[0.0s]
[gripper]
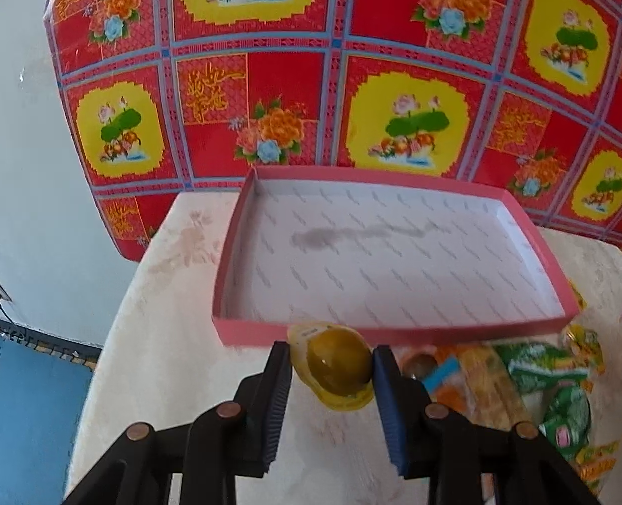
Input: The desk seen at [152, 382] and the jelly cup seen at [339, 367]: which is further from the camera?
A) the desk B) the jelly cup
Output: A
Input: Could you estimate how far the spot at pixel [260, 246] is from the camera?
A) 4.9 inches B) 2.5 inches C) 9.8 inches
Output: C
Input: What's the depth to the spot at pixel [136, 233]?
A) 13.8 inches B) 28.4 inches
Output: A
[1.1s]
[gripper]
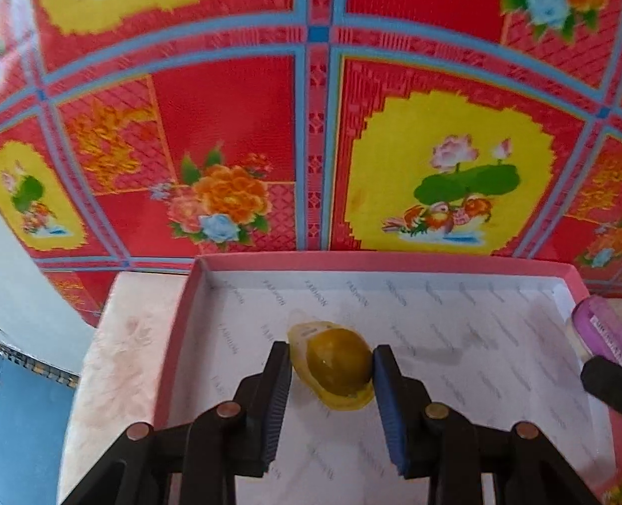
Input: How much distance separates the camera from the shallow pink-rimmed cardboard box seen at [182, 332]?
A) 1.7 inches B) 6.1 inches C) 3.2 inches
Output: B
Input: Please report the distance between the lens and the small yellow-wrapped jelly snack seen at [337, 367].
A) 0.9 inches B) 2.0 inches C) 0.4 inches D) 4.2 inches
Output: D
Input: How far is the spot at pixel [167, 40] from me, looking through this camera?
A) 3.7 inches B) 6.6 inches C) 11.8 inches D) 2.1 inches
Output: A
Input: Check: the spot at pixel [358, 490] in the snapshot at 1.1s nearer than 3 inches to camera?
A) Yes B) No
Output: B
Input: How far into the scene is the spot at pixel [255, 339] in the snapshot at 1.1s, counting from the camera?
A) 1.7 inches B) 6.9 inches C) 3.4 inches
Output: B
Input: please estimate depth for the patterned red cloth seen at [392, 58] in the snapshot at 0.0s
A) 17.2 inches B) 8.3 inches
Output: B
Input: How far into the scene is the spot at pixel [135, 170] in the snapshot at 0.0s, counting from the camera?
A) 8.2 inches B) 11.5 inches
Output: B
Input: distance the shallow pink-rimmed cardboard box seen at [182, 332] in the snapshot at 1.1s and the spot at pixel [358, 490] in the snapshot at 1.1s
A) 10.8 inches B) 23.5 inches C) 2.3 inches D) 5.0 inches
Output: D
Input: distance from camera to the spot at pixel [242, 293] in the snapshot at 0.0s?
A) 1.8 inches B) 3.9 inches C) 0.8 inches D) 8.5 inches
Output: D
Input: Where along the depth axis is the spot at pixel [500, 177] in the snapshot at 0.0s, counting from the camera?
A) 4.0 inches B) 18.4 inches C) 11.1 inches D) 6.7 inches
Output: C
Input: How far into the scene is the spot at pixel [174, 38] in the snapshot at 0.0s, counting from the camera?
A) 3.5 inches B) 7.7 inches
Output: B
